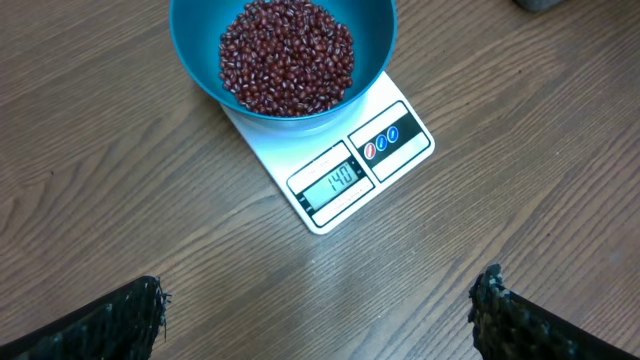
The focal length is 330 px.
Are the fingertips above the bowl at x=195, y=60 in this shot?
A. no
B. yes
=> A
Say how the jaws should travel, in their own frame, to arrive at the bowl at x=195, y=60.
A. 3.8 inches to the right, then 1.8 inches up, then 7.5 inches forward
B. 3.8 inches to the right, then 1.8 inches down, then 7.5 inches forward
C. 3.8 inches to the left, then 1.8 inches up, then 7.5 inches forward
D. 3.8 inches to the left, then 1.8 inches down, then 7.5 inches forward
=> C
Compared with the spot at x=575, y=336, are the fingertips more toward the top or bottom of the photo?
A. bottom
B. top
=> B
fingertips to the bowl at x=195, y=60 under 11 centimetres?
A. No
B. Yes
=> A
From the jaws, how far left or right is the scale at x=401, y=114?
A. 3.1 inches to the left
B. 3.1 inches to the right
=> B
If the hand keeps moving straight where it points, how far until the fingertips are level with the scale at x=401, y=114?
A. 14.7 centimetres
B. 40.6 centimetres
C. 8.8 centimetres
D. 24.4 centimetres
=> D
